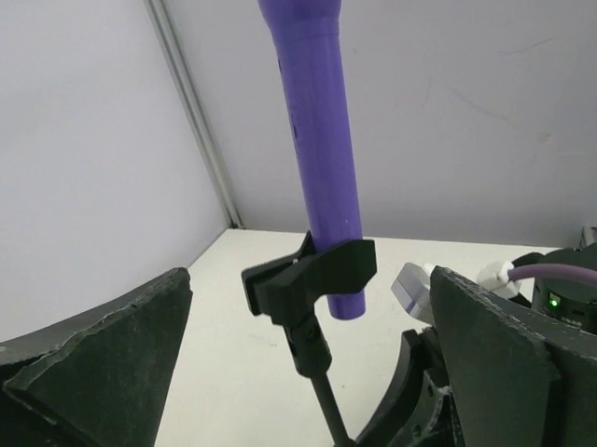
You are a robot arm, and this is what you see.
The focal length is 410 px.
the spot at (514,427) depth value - 8.6 cm
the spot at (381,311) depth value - 60.8 cm
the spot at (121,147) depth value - 71.5 cm
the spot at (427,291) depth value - 24.8 cm
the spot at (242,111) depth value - 80.6 cm
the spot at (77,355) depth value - 7.9 cm
